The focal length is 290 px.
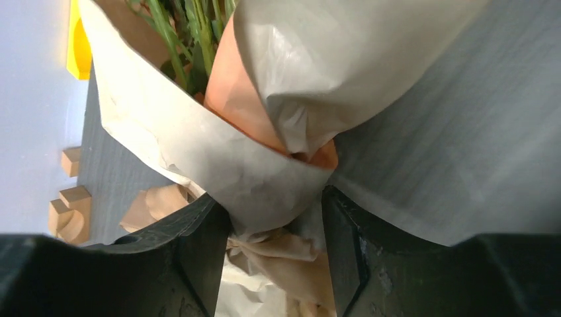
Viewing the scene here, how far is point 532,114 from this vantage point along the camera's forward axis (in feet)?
0.368

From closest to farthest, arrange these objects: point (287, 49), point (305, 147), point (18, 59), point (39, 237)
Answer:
1. point (39, 237)
2. point (287, 49)
3. point (305, 147)
4. point (18, 59)

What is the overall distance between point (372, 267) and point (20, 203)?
44.8cm

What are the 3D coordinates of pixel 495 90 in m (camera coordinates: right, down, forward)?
(0.088, -0.028, 0.117)

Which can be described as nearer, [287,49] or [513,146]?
[287,49]

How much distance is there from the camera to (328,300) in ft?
0.518

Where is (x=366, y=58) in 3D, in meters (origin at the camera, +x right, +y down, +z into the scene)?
(0.026, -0.031, 0.086)

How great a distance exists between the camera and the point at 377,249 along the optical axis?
0.220ft

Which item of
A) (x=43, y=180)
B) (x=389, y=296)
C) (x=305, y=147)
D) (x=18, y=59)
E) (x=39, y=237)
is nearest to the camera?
(x=39, y=237)

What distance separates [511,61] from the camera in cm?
11.3

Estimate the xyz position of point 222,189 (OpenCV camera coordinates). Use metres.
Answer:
(-0.024, 0.012, 0.116)

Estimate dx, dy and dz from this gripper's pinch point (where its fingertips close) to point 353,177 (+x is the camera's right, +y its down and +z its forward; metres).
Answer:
(0.042, -0.007, 0.008)

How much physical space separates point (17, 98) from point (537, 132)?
0.408 metres

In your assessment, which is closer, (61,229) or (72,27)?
(72,27)

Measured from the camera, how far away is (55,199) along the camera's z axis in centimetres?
35.9

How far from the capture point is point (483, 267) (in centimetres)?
3.6

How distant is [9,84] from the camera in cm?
27.3

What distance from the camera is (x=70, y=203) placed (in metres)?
0.325

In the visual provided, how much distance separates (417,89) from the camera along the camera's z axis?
0.434 feet

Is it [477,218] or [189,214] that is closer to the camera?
[189,214]

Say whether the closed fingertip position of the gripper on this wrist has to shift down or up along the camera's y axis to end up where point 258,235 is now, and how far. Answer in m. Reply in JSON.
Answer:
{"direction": "down", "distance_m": 0.021}

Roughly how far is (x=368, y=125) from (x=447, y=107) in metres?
0.036

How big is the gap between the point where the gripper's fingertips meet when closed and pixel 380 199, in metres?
0.055

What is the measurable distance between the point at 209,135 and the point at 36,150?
34.0 cm

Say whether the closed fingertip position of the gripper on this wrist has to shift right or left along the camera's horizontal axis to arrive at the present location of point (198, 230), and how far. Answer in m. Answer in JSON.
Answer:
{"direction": "left", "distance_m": 0.023}

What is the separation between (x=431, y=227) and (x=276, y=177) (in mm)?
86

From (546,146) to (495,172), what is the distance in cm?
1.9
